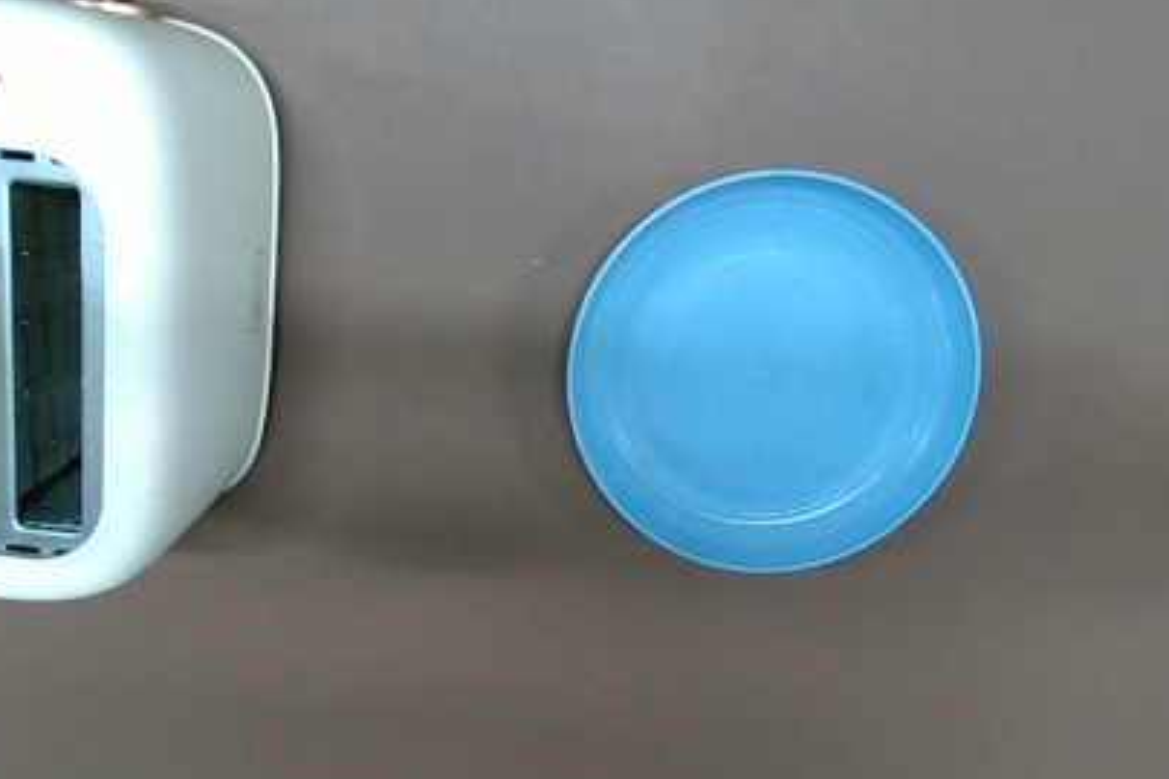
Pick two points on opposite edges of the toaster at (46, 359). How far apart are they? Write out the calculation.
Actual size ~ 21.7 cm
Edge pixels: (46, 1), (46, 598)
Size in pixels = 598 - 1 = 597 px
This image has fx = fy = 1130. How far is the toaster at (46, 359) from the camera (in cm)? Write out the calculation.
Depth = focal length * actual size / size in pixels = 1130 * 21.7 / 597 = 41.1 cm
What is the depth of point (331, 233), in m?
0.551
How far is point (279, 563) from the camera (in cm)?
59.5
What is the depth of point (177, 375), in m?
0.418
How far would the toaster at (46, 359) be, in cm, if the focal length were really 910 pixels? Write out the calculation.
Depth = focal length * actual size / size in pixels = 910 * 21.7 / 597 = 33.1 cm
